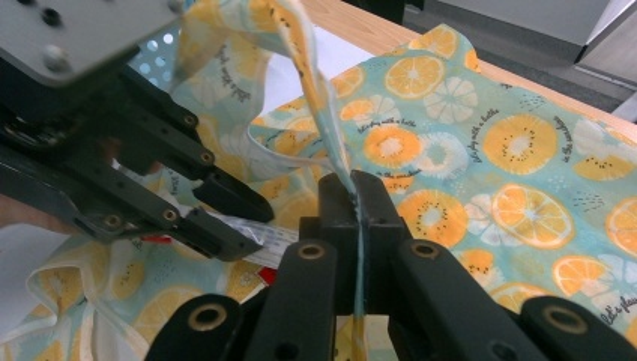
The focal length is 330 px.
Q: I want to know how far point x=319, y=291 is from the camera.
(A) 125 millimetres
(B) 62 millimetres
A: B
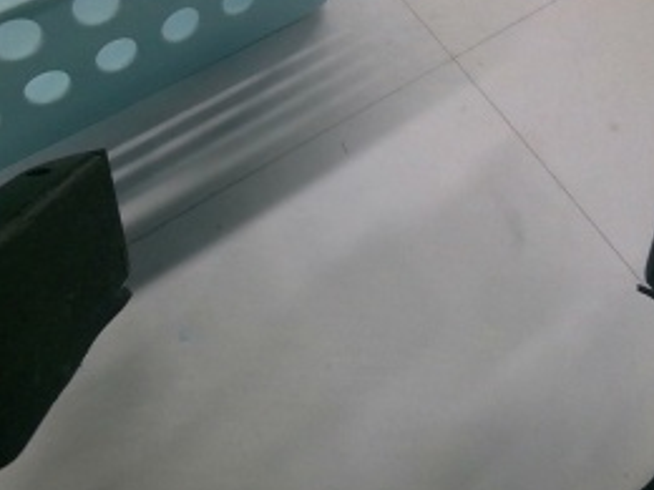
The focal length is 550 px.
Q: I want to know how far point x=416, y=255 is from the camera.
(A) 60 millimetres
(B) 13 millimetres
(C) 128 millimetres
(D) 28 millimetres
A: C
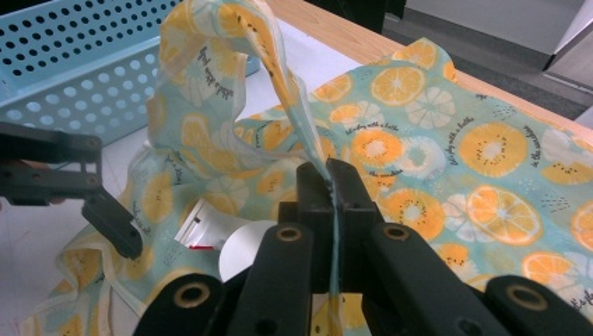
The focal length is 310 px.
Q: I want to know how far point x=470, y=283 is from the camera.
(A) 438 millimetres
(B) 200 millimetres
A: B
